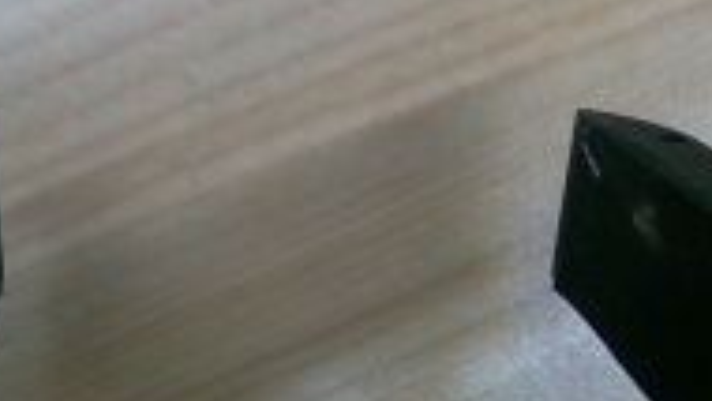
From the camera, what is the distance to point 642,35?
0.417ft

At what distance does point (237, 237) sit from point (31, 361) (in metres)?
0.034

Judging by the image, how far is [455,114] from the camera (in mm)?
122

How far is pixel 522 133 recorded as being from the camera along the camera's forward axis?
12.4cm

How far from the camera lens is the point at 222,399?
4.64 inches

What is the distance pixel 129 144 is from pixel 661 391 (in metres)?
0.072

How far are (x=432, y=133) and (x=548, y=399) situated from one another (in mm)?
41

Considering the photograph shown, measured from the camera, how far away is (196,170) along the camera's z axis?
0.116 m

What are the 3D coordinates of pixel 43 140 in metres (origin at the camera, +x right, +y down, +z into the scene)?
(-0.045, -0.008, 0.112)

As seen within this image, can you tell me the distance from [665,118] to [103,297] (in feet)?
0.282

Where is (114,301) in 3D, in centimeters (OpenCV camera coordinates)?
(-3.5, 1.5, 11.4)

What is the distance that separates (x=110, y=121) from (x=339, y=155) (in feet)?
0.110

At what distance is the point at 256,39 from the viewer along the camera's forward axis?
0.117 metres

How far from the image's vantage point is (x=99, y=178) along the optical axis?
0.373 ft

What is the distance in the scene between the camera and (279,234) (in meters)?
0.118

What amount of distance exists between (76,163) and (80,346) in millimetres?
26

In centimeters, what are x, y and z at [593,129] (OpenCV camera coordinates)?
(2.5, -0.8, 9.4)

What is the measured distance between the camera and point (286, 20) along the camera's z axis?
11.8 centimetres
